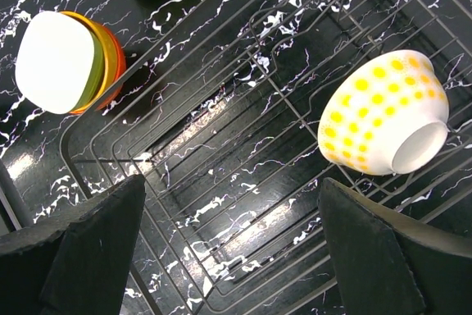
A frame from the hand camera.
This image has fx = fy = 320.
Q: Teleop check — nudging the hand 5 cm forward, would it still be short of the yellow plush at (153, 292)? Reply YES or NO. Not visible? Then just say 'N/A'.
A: N/A
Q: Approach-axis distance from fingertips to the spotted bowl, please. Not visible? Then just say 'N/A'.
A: 9.4 cm.
